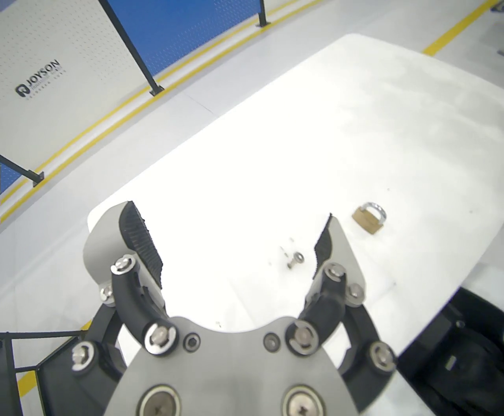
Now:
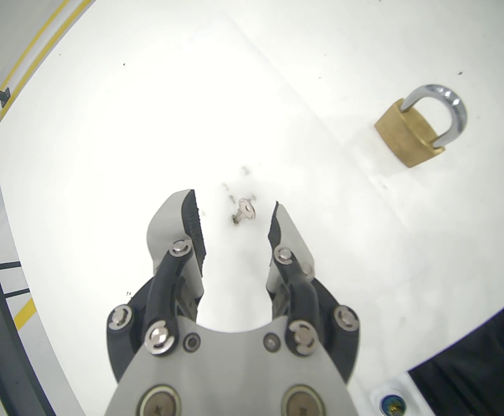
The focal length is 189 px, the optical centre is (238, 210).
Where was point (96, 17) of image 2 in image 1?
[188, 154]
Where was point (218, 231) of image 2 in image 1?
[279, 273]
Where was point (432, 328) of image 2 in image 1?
[409, 317]
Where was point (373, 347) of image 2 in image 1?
[381, 333]
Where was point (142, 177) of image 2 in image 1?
[227, 245]
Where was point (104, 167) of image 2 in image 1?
[199, 239]
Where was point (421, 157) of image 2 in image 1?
[374, 229]
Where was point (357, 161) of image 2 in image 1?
[347, 233]
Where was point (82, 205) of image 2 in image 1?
[181, 264]
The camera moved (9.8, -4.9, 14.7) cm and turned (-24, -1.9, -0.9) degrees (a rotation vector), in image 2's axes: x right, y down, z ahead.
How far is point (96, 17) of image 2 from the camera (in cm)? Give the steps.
In image 1: (188, 154)
Lens distortion: too large to triangulate
Depth: about 24.5 cm
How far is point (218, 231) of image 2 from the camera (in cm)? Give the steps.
In image 1: (279, 273)
Lens distortion: small
With the camera's turn undone = (279, 273) rotated by (24, 1.9, 0.9) degrees = (283, 192)
Shift in x = 283 - 218 = 65 px
Pixels from centre = 283 - 238 = 45 px
Depth = (focal length * move right - pixels from centre * move ahead) / shift = (189 * 9.8 - 45 * 14.7) / 65 = (1852.2 - 661.5) / 65 = 1190.7 / 65 = 18.3 cm
